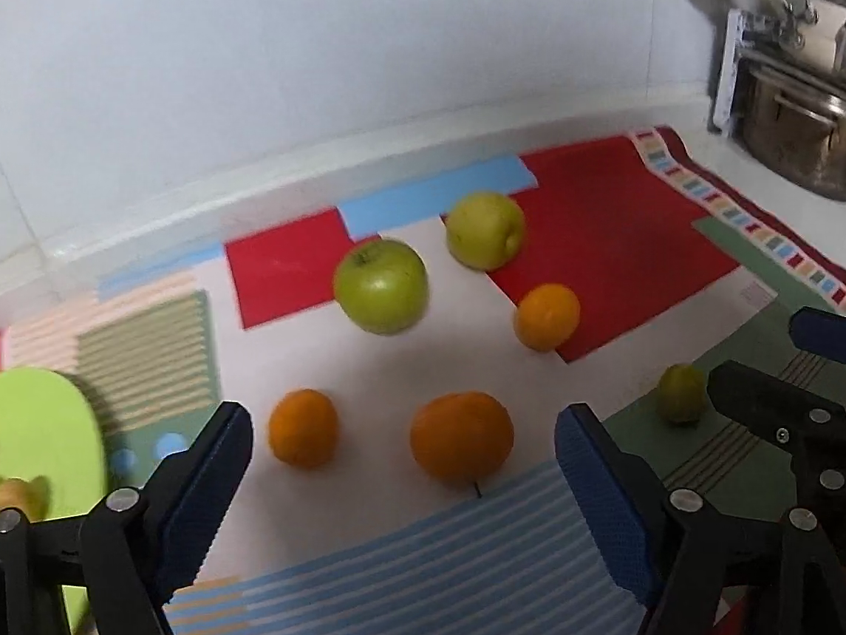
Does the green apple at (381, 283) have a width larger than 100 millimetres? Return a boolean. False
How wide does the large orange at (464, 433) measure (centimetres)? About 4.0 centimetres
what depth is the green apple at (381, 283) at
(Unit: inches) About 8.8 inches
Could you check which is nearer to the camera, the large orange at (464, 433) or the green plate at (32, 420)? The large orange
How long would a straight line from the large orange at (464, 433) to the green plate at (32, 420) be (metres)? About 0.246 metres
